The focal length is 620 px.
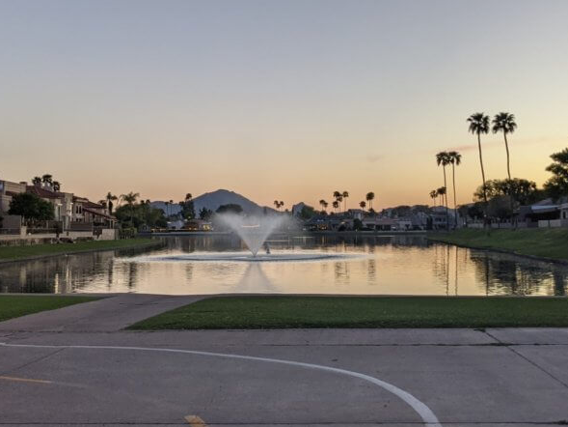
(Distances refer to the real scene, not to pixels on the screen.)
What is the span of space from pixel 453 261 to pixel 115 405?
51499 mm

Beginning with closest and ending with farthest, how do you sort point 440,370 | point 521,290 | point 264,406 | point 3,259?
point 264,406 < point 440,370 < point 521,290 < point 3,259

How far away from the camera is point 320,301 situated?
703 inches

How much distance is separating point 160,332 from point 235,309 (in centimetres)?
342

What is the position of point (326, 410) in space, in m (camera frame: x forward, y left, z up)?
(6.95, -0.46, -2.15)

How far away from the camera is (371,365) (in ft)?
30.2

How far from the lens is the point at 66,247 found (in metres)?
71.8

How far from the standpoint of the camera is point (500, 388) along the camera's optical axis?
7.83 metres

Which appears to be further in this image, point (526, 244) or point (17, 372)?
point (526, 244)

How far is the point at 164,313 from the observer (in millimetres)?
15065

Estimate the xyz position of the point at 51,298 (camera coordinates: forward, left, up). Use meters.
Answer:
(19.37, 7.29, -2.64)

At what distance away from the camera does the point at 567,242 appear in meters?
64.9

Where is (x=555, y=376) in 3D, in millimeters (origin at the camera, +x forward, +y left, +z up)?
(8488, -3583, -2142)

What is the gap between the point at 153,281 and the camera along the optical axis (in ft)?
116

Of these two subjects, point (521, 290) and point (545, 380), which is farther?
point (521, 290)

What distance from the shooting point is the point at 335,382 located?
8227 millimetres

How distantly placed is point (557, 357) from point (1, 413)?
7.75m

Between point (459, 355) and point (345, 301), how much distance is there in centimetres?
799

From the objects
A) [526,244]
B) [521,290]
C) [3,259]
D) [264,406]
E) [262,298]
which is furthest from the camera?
[526,244]

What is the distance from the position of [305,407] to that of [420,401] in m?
1.33

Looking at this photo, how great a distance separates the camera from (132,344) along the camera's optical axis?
11.1 meters

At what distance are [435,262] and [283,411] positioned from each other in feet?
160

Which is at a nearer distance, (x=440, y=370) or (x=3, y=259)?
(x=440, y=370)
